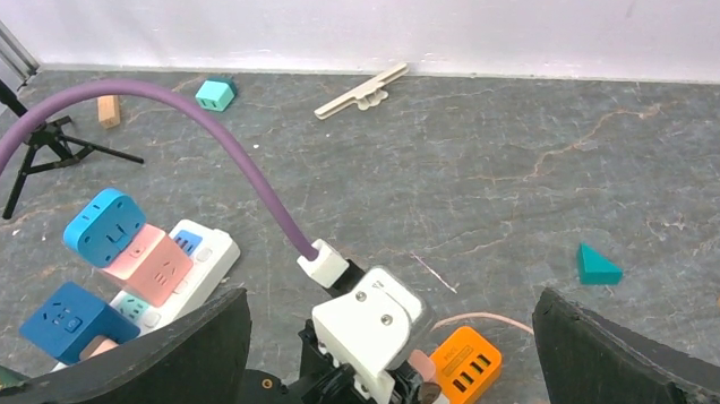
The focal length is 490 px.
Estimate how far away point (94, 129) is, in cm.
71.6
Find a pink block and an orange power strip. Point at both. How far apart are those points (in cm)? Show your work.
Pink block: at (147, 269), depth ~ 46.5 cm
Orange power strip: at (468, 359), depth ~ 42.4 cm
Offset across the image ~ 30.9 cm
Depth offset = 46.5 - 42.4 = 4.1 cm
Total distance = sqrt(offset across the image**2 + depth offset**2) = sqrt(30.9**2 + 4.1**2) = 31.2 cm
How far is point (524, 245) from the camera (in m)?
0.52
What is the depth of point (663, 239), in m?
0.50
